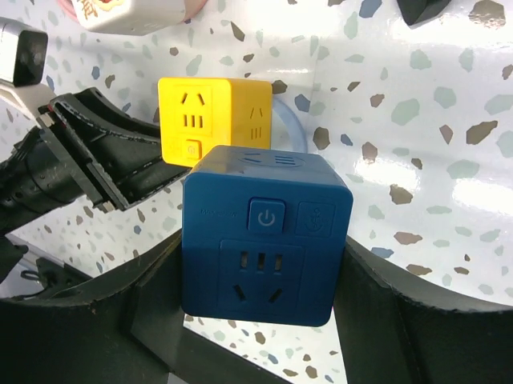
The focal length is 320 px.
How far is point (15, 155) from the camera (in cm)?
26.0
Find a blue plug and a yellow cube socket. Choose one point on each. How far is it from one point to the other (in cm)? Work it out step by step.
Blue plug: pixel (268, 212), depth ~ 10.7 cm
Yellow cube socket: pixel (207, 114), depth ~ 19.7 cm
Offset across the image ~ 6.8 cm
Depth offset = 19.7 - 10.7 = 9.0 cm
Straight-line distance = sqrt(offset across the image**2 + depth offset**2) = sqrt(6.8**2 + 9.0**2) = 11.3 cm
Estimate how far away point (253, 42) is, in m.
0.259
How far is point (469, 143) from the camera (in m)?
0.217
